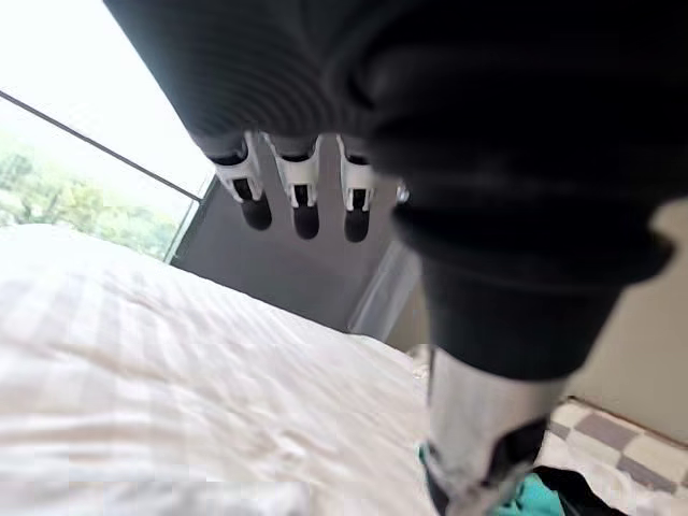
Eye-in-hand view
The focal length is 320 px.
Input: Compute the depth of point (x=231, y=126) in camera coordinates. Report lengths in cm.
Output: about 8.2 centimeters
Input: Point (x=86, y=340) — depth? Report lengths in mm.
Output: about 313 millimeters
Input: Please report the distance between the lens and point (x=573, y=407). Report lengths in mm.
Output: about 1105 millimeters
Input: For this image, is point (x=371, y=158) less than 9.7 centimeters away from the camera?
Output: yes
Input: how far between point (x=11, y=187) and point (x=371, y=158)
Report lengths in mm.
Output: about 2231 millimeters
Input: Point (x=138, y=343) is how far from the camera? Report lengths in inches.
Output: about 14.0 inches
